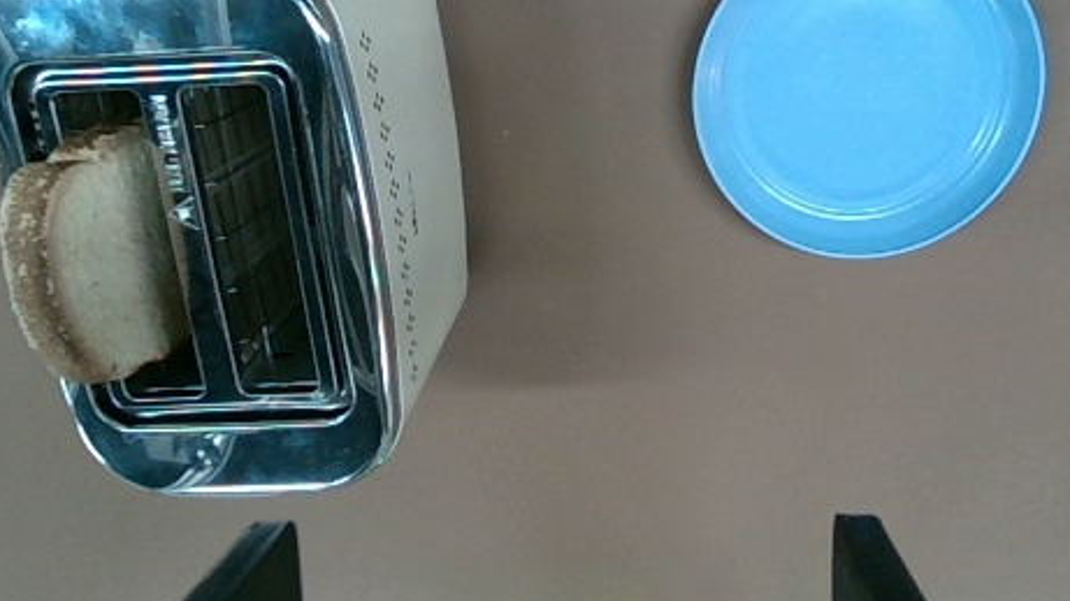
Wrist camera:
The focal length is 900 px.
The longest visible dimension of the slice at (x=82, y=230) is 9.7 centimetres.
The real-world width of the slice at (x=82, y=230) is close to 6.9 centimetres.
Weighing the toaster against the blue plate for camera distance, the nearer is the toaster.
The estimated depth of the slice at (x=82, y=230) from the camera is 34.5 centimetres.
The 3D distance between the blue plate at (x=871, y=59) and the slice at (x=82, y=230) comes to 40.4 centimetres.
